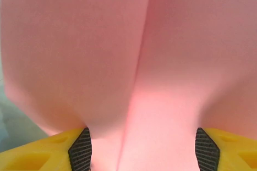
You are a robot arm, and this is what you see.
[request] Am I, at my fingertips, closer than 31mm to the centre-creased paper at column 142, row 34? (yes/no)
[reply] no
